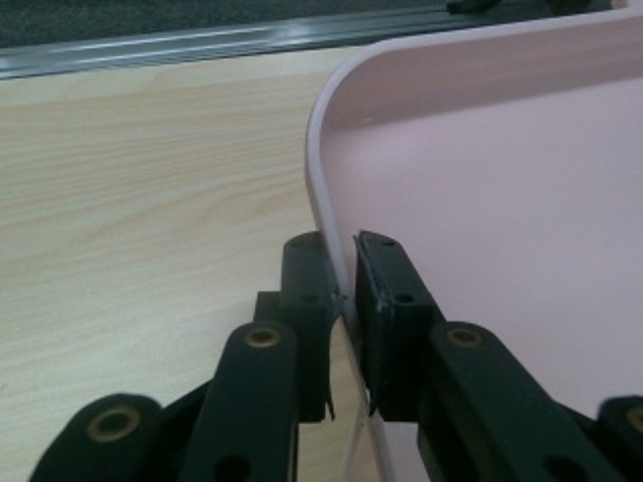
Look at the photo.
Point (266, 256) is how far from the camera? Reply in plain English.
The distance from the camera to point (266, 256) is 9.8 inches.
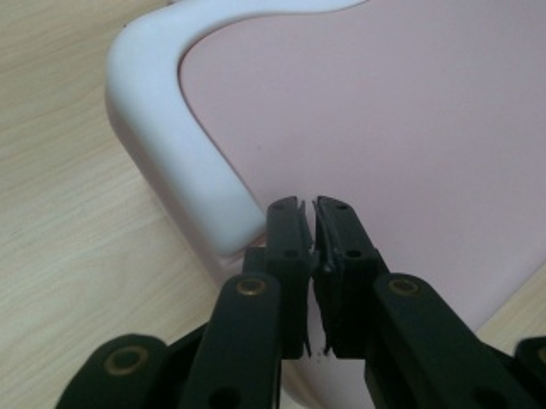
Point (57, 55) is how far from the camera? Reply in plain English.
The distance from the camera to point (57, 55) is 10.0 inches.
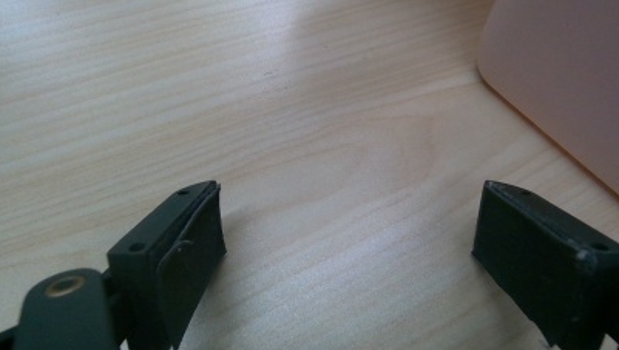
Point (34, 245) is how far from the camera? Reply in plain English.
The distance from the camera to point (34, 245) is 4.1 inches.
